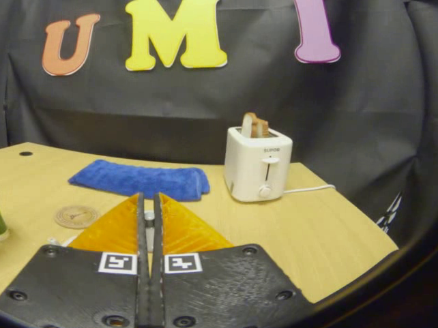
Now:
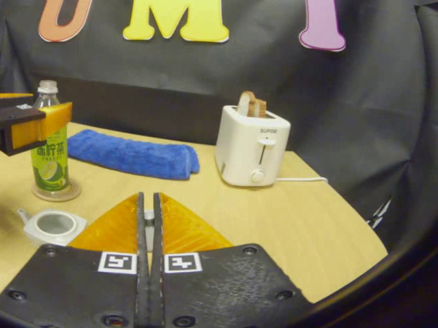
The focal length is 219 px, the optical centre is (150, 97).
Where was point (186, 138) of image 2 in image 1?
[195, 161]
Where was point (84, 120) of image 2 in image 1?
[95, 151]
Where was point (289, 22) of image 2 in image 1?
[284, 39]
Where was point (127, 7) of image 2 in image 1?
[127, 38]
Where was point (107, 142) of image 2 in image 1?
[120, 171]
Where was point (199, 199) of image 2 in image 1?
[211, 217]
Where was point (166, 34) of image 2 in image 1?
[167, 63]
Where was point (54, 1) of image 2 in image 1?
[54, 33]
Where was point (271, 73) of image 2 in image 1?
[271, 91]
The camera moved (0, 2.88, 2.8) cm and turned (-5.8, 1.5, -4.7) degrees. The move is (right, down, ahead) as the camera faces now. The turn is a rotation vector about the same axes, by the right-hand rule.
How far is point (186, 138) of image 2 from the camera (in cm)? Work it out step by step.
Match in image 1: (195, 161)
Lens distortion: too large to triangulate
Depth by eye ≈ 67.8 cm
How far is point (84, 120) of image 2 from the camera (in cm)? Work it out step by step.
Match in image 1: (95, 151)
Lens distortion: too large to triangulate
Depth by eye ≈ 81.2 cm
